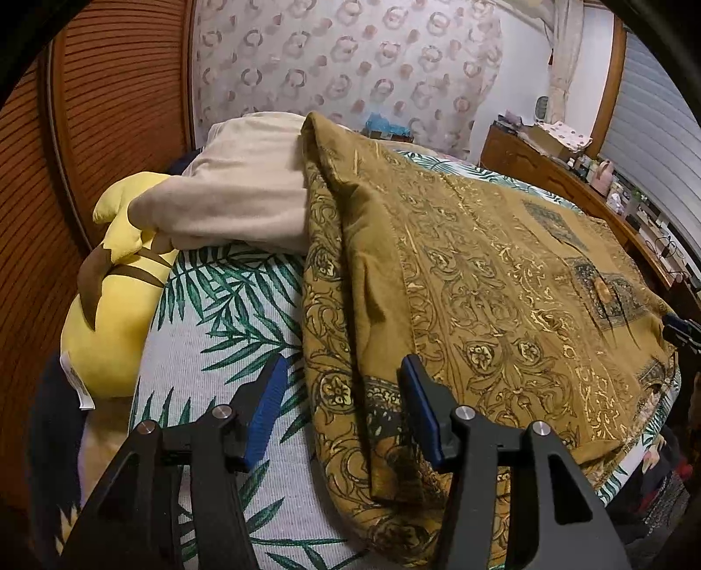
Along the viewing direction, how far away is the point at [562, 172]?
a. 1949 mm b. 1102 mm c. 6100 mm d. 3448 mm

b

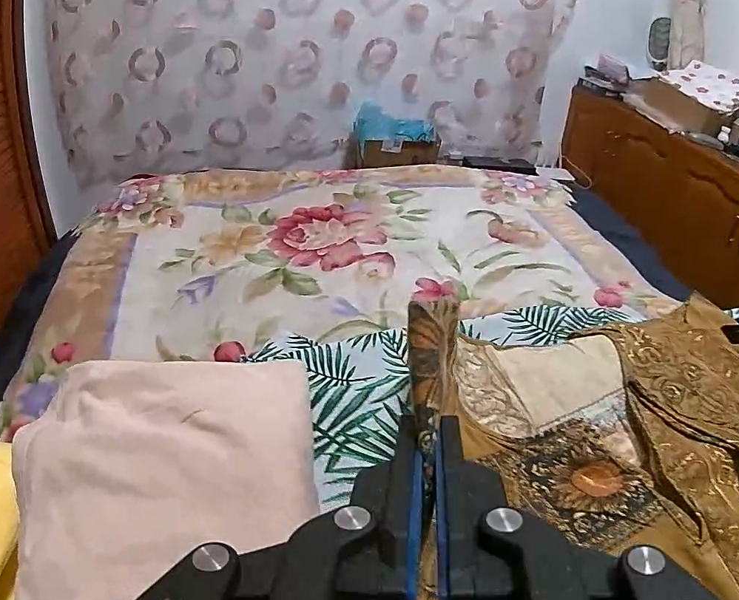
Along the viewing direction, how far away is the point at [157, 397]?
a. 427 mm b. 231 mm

b

